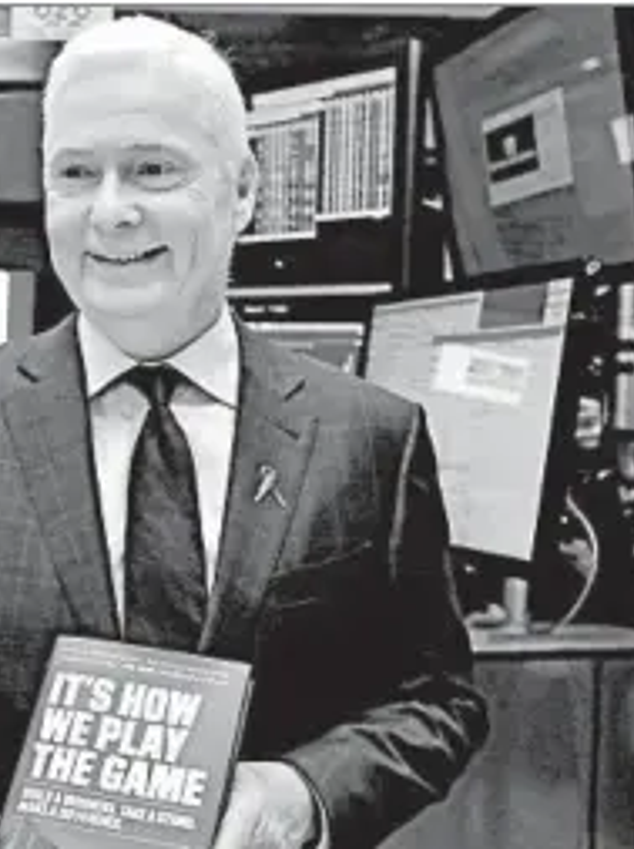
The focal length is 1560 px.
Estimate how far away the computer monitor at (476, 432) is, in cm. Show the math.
Endpoints: (471, 290), (471, 551)
Physical size ~ 34.7 cm
Apparent size = 551 - 290 = 261 px
Depth = focal length * physical size / apparent size = 1560 * 34.7 / 261 = 207.4 cm
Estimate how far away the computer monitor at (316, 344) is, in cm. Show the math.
Endpoints: (249, 326), (364, 331)
Physical size ~ 19.2 cm
Apparent size = sqrt((364 - 249)**2 + (331 - 326)**2) = 115 px
Depth = focal length * physical size / apparent size = 1560 * 19.2 / 115 = 260.5 cm
